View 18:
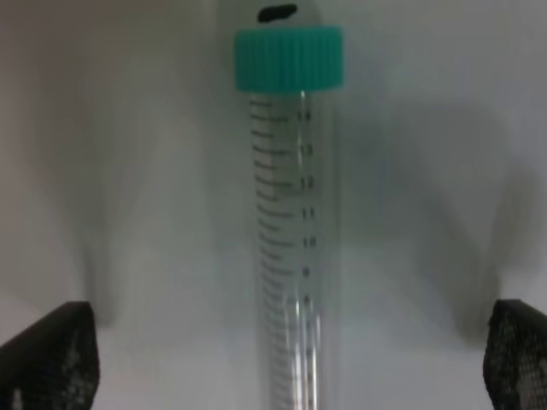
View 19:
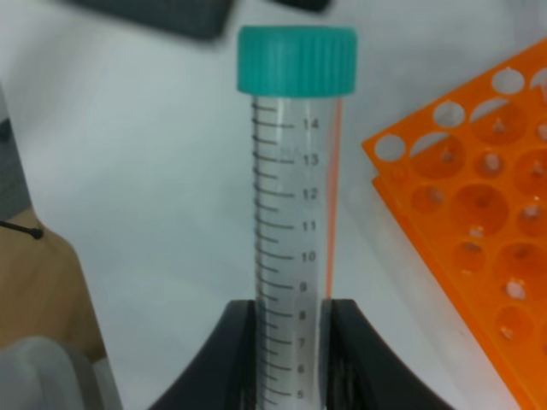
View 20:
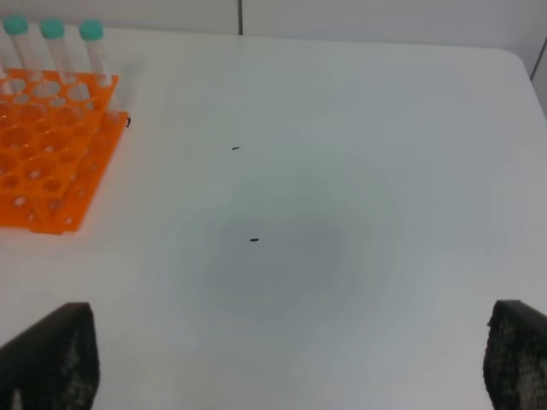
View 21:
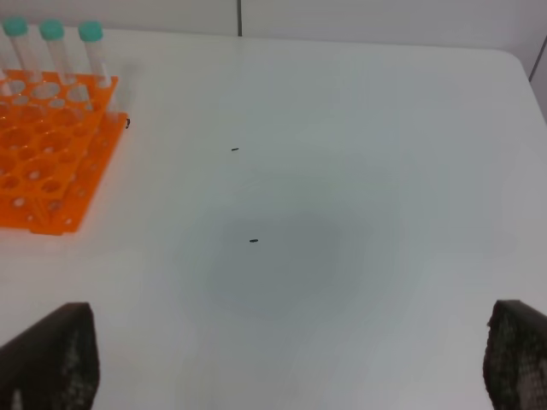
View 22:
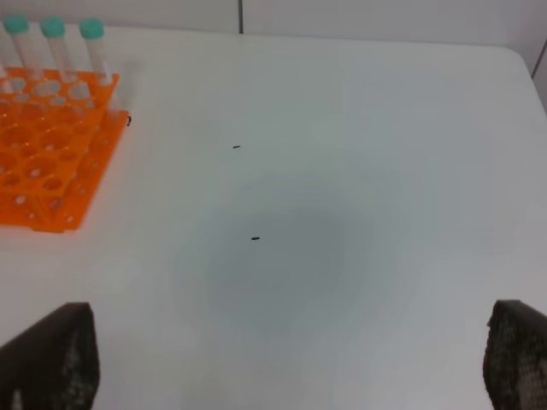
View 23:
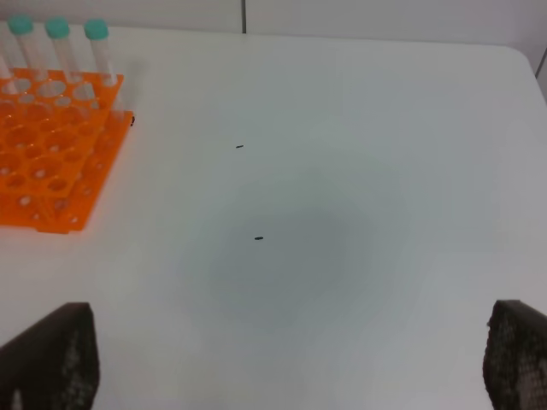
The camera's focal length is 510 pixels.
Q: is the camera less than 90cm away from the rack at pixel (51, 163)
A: Yes.
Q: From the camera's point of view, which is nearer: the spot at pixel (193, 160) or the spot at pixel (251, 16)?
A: The spot at pixel (193, 160) is closer to the camera.
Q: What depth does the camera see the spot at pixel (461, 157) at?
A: Roughly 53cm.
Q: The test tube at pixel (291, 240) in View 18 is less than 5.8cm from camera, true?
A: No.
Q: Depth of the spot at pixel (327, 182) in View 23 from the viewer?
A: Depth: 51cm.
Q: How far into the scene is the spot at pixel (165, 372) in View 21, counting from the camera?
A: It's roughly 38cm from the lens.
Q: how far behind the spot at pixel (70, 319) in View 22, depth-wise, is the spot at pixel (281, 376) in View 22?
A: That's about 27cm.
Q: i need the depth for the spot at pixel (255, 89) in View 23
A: The camera is 61cm from the spot at pixel (255, 89) in View 23.
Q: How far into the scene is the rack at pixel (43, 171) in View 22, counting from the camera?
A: Around 45cm.
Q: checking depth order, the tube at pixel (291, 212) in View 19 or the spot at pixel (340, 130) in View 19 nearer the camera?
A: The tube at pixel (291, 212) in View 19 is nearer the lens.
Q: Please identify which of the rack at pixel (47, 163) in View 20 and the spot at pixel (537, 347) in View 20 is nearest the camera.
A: The spot at pixel (537, 347) in View 20 is closer.
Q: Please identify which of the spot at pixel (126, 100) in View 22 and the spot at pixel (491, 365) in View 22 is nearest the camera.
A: Looks like the spot at pixel (491, 365) in View 22.
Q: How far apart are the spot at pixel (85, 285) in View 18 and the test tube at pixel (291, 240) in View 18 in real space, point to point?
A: The distance is about 6cm.
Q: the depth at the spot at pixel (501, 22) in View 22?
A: Around 64cm.
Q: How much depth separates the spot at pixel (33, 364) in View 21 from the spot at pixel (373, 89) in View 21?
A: The spot at pixel (373, 89) in View 21 is farther by 52cm.
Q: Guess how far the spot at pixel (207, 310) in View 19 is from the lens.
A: Around 32cm.
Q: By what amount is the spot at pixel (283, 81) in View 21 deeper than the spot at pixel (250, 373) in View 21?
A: Around 24cm deeper.
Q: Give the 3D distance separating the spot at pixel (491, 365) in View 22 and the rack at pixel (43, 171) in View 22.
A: Roughly 42cm.
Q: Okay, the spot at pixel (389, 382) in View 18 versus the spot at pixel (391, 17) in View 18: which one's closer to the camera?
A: That would be the spot at pixel (391, 17) in View 18.
